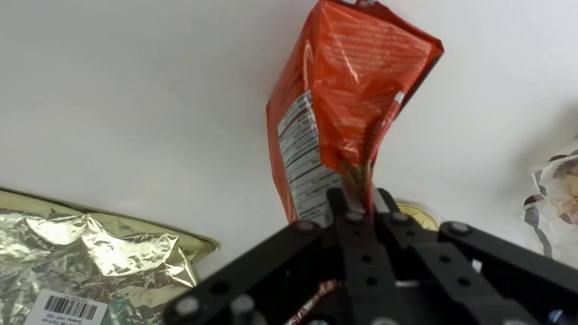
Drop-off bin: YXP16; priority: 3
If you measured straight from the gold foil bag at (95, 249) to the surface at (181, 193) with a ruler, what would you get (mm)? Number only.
109

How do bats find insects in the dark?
Many bats use echolocation, making calls and listening for the echoes.

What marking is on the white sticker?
The white sticker has a black barcode with small printed text.

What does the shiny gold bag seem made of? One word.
Foil

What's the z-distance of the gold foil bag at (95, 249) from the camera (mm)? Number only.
357

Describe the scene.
A black gripper reaches over a white surface, in front of a shiny red-orange packet with a printed white panel. A crinkled gold bag lies at the lower left, and part of a clear bag shows at the right edge. A round gold object is partly hidden behind the gripper.

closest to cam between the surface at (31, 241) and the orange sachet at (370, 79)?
orange sachet at (370, 79)

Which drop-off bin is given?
Bin YXP16

